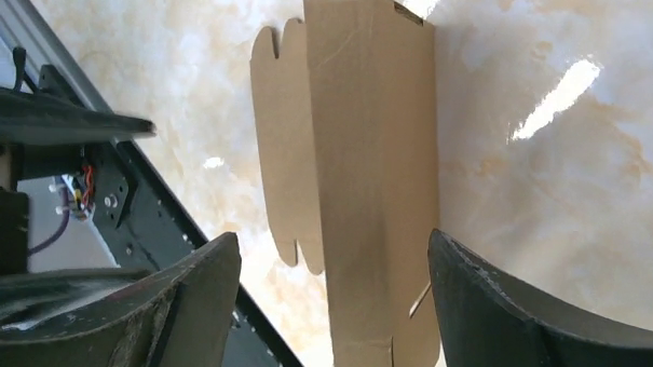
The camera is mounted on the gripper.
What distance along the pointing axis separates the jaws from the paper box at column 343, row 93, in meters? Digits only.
0.037

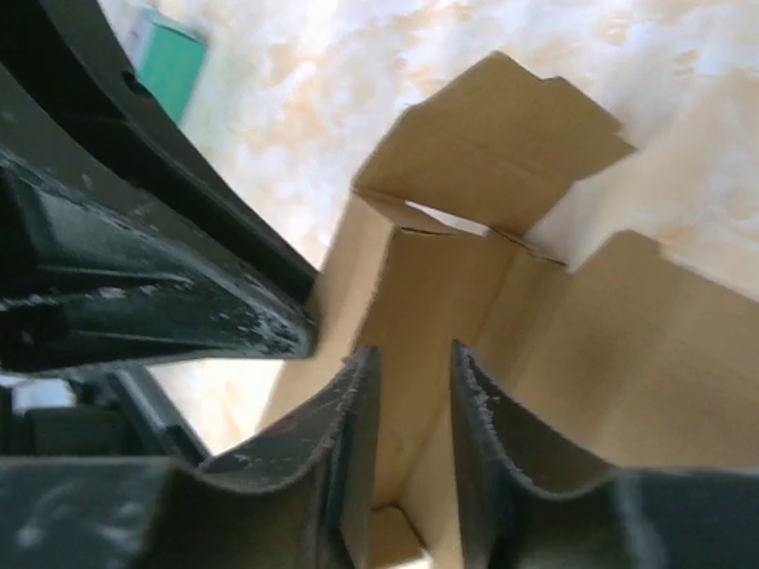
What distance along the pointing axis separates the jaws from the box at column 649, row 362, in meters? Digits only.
0.011

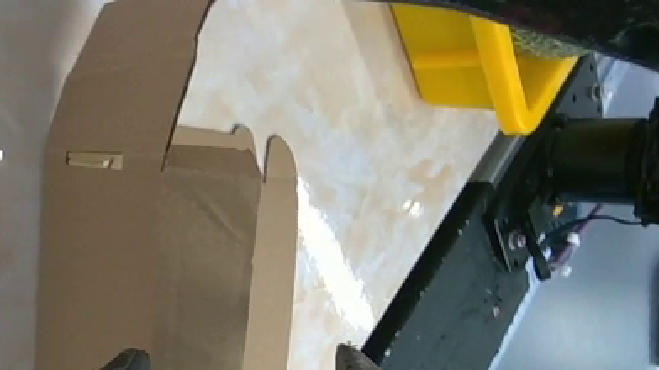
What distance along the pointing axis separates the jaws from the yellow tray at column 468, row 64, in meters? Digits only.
0.211

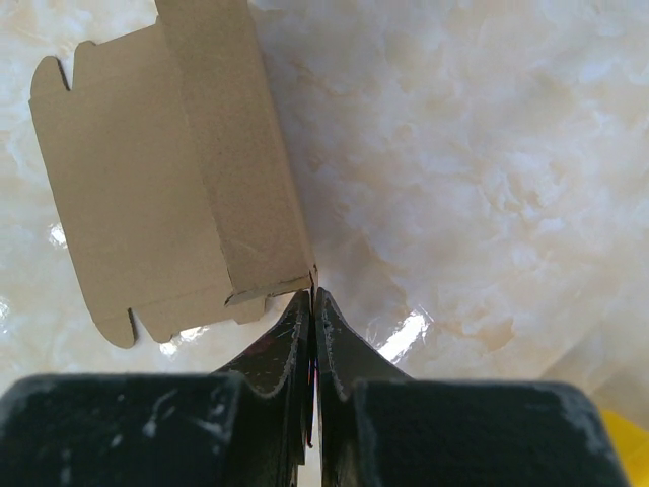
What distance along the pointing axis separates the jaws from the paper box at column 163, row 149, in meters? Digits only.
0.096

